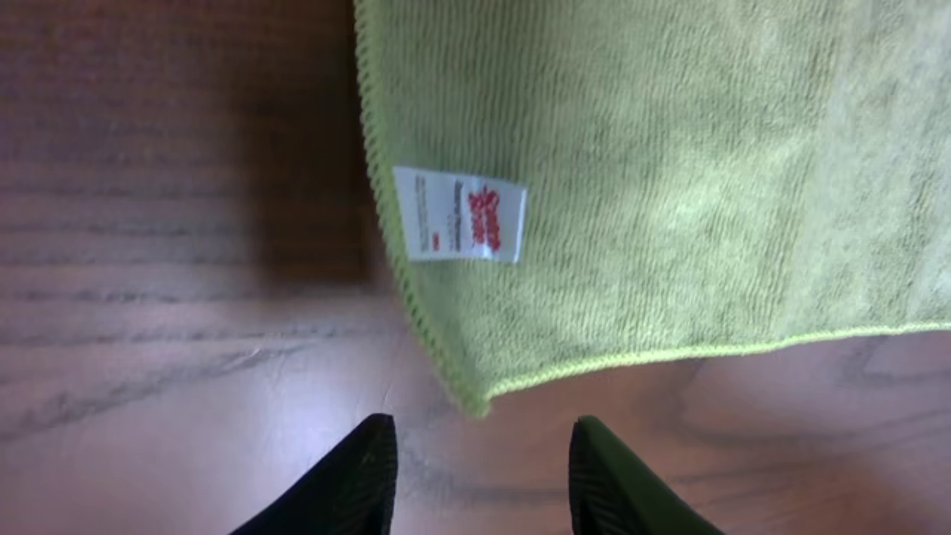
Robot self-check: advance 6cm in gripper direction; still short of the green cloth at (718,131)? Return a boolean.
true

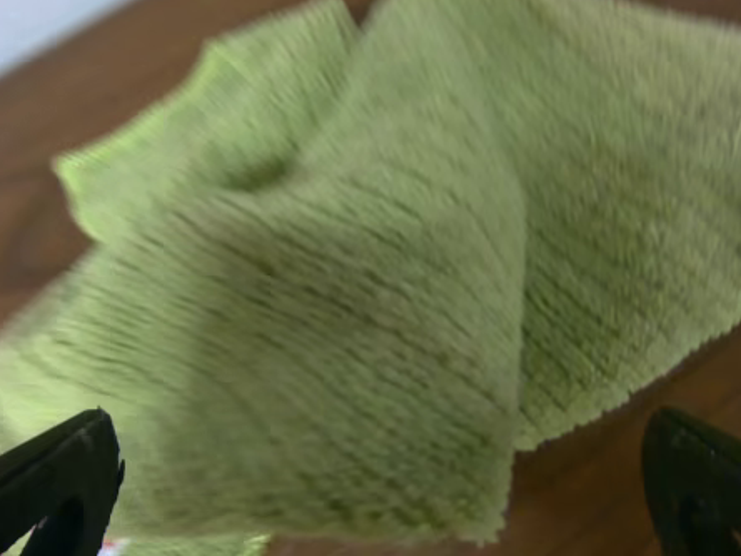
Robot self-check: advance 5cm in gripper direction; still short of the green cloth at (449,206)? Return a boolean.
false

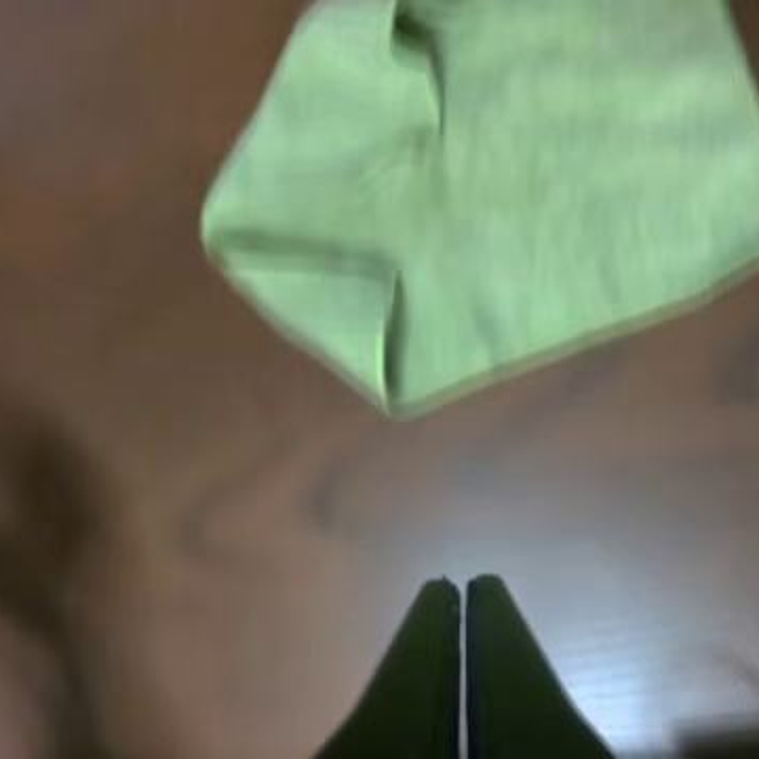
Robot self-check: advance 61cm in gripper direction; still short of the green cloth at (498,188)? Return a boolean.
false

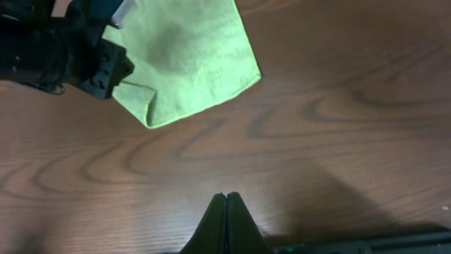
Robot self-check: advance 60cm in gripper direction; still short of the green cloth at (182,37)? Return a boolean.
false

